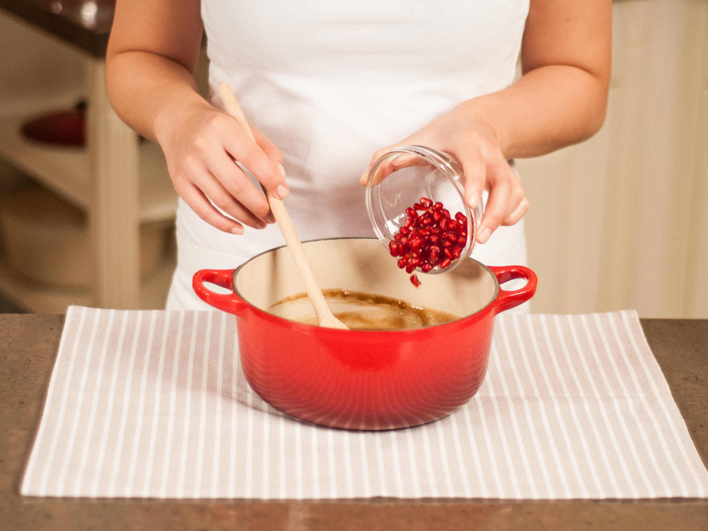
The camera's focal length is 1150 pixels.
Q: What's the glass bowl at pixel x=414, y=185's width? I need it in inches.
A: 3.8 in.
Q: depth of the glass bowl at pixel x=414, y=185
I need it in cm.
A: 92.3 cm.
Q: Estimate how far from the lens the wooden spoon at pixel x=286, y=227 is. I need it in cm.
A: 83.7 cm.
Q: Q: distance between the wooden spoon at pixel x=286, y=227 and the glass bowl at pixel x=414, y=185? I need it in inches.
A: 5.3 in.
